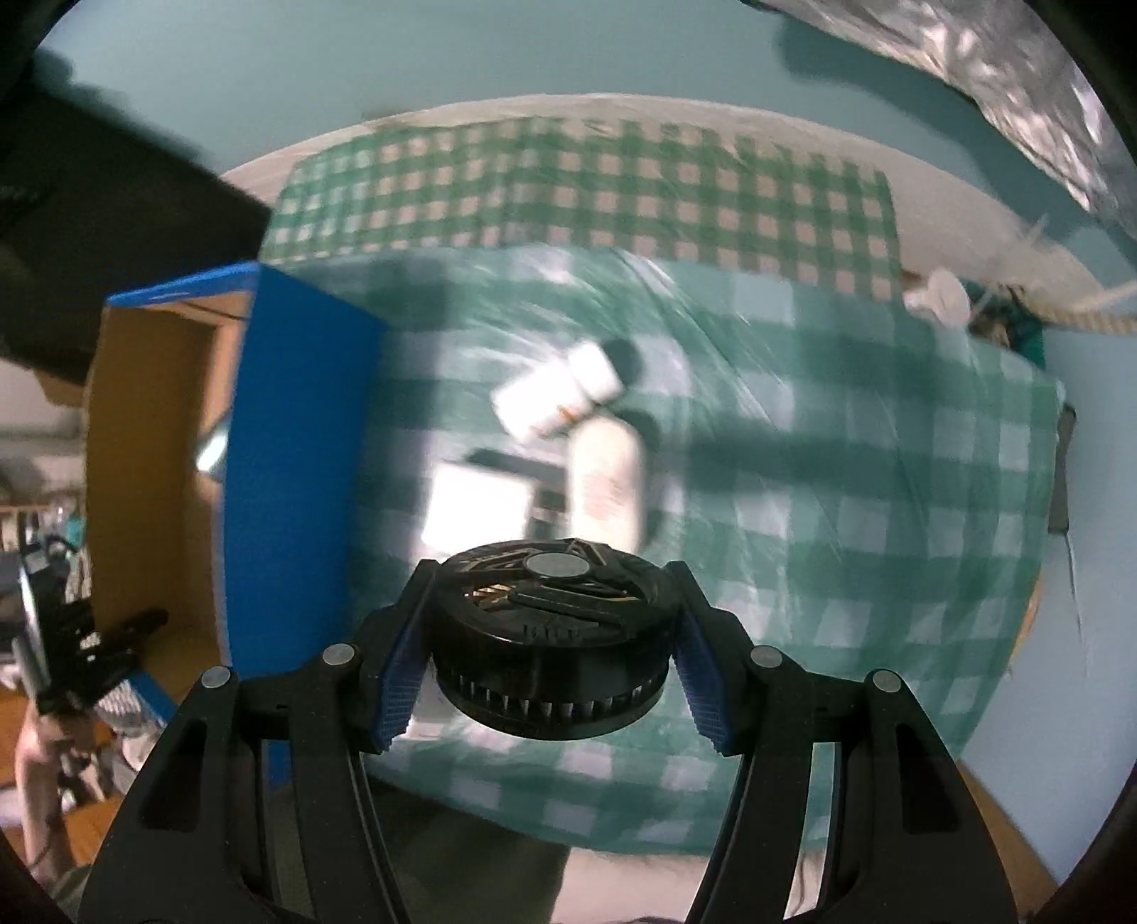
* **the white bottle located at (558, 392) aperture needed:** 1.3 inches
* **max dimension of the white bottle located at (558, 392):** 2.3 inches
* **the white bottle located at (558, 392) depth (from camera):** 8.1 inches
